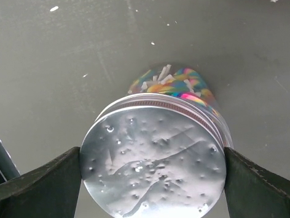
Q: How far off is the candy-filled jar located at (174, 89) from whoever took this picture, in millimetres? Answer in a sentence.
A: Looking through the camera, the candy-filled jar located at (174, 89) is about 155mm away.
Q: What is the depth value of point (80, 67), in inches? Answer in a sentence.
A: The camera is separated from point (80, 67) by 9.3in.
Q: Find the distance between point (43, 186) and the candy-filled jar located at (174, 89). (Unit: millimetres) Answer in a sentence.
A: The actual distance between point (43, 186) and the candy-filled jar located at (174, 89) is close to 94mm.
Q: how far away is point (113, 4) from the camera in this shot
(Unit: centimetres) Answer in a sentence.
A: The distance between the lens and point (113, 4) is 21.1cm.
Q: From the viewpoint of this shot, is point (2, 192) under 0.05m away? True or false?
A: False.
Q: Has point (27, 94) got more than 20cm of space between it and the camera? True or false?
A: True.
